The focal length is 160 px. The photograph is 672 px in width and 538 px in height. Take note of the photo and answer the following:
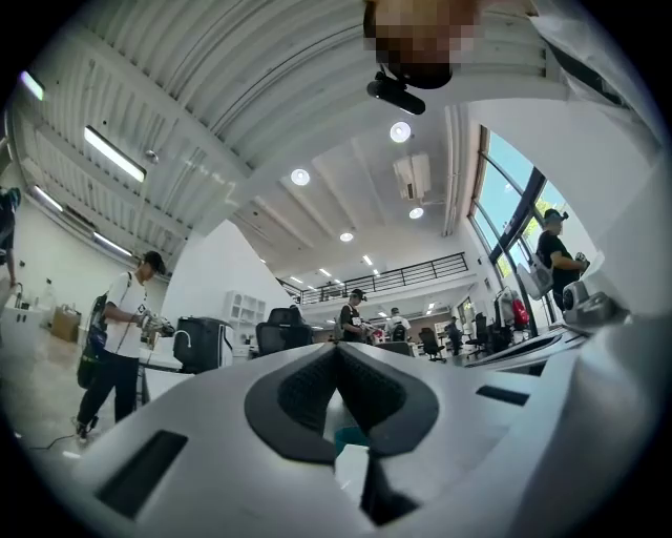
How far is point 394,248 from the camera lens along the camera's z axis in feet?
22.519

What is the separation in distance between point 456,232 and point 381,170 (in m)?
4.103

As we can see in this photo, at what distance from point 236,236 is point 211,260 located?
117.7cm

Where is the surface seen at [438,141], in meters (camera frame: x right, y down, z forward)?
(3.054, -3.698, 3.445)

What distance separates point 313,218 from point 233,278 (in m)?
4.666

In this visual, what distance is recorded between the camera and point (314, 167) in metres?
4.865

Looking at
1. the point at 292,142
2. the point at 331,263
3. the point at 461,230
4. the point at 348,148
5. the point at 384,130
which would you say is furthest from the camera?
the point at 331,263

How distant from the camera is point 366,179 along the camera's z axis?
17.163 feet

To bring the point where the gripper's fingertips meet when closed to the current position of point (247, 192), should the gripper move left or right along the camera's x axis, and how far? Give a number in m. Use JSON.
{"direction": "left", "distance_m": 1.030}

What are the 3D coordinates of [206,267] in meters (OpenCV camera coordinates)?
(-2.506, 0.023, 2.590)

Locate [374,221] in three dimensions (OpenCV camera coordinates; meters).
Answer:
(1.870, -2.148, 7.242)

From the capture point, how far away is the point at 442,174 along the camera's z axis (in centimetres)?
444.3

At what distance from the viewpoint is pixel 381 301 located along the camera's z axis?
6.315 m

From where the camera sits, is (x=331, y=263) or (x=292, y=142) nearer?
(x=292, y=142)

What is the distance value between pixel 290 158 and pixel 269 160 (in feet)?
0.897

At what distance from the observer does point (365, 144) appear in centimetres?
402.2

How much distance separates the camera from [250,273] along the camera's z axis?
405.0cm

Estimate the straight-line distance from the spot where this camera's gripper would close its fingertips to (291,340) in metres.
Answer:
1.478

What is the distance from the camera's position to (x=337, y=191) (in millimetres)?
5741

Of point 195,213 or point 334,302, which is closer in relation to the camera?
point 195,213

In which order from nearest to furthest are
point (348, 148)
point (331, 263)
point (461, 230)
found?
point (348, 148) < point (461, 230) < point (331, 263)

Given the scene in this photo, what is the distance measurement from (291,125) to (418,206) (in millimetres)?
6099

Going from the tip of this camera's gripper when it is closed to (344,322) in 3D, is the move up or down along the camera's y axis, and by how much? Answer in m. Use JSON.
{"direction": "down", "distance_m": 0.717}

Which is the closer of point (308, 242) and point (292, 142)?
point (292, 142)

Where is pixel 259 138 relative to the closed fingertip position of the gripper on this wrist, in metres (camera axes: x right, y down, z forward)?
(-0.778, -1.372, 1.161)

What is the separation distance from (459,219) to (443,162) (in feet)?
7.341

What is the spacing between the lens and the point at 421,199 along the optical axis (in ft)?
17.668
